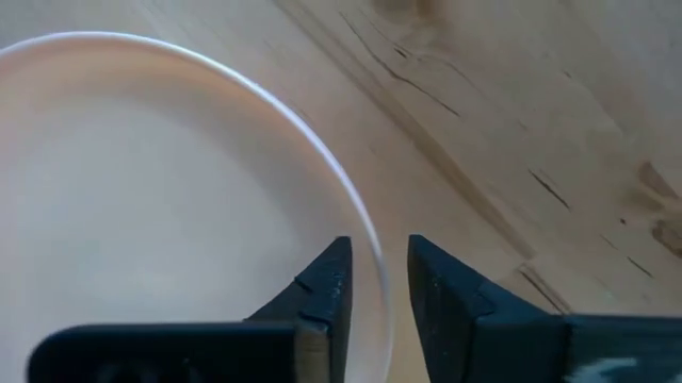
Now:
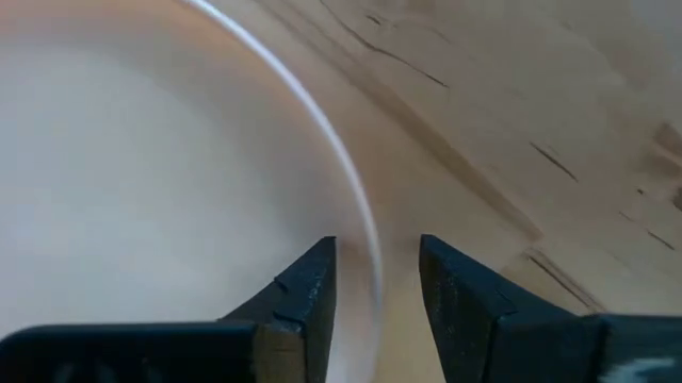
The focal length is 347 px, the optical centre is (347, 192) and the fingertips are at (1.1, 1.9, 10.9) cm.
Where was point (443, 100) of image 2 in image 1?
[456, 127]
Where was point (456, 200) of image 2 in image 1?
[459, 216]
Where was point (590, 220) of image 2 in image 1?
[579, 244]
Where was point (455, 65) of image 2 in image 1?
[469, 98]
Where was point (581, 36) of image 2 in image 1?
[582, 85]
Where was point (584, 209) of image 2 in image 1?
[574, 233]
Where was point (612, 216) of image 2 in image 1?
[598, 242]
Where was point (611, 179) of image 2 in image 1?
[598, 208]
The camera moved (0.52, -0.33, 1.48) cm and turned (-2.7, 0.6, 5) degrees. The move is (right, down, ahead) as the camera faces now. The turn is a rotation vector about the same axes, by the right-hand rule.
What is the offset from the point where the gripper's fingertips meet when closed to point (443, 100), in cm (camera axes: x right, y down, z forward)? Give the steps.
In image 1: (456, 127)
Lens distortion: small
Without the rotation = (456, 127) rotated by (2.7, -0.6, -5) degrees = (446, 101)
Parallax in x = 446 - 443 = 3 px, too small to triangulate
Depth ~ 10.3 cm
Right of the camera = (x - centre x) * depth / focal length = (443 - 347) * 10.3 / 347 = 2.8 cm
Down from the camera = (y - centre y) * depth / focal length = (100 - 192) * 10.3 / 347 = -2.7 cm
From the fingertips = (right, down, depth) - fingertips = (2.8, -2.7, 10.3) - (1.1, 1.9, 10.9) = (1.7, -4.6, -0.6) cm
Between the fingers? no
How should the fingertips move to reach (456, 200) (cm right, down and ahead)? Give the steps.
In image 1: (459, 216)
Lens distortion: small
Without the rotation = (459, 216) rotated by (2.7, -0.6, -5) degrees = (456, 190)
Parallax in y = 190 - 200 = -10 px
Pixels from centre = 190 - 192 = -2 px
Depth = (focal length * move down - pixels from centre * move ahead) / parallax = (347 * (-0.33) - (-2) * 1.48) / (-10) = (-114.51 - (-2.96)) / (-10) = -111.55 / (-10) = 11.2 cm
Right of the camera = (x - centre x) * depth / focal length = (456 - 347) * 11.2 / 347 = 3.5 cm
Down from the camera = (y - centre y) * depth / focal length = (200 - 192) * 11.2 / 347 = 0.3 cm
From the fingertips = (right, down, depth) - fingertips = (3.5, 0.3, 11.2) - (1.1, 1.9, 10.9) = (2.4, -1.6, 0.3) cm
Between the fingers? maybe
